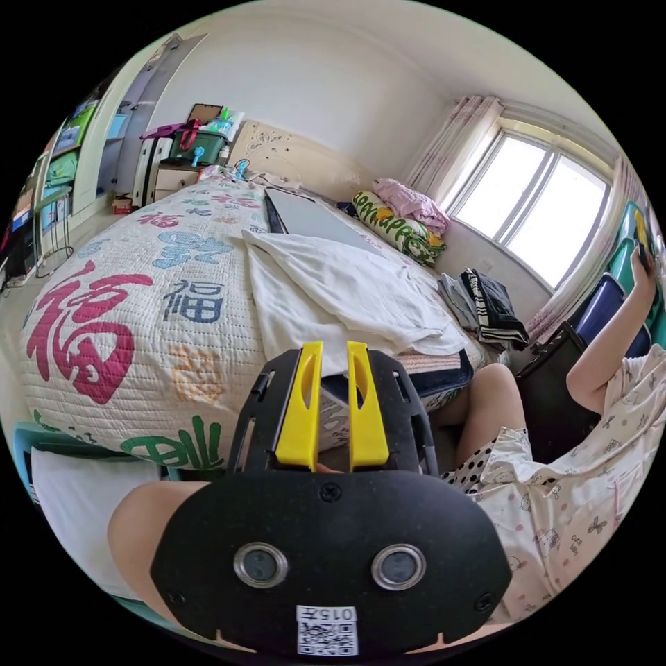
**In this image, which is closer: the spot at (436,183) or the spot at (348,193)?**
The spot at (436,183).

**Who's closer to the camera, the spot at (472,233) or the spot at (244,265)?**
The spot at (244,265).

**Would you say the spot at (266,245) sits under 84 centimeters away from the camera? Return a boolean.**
True

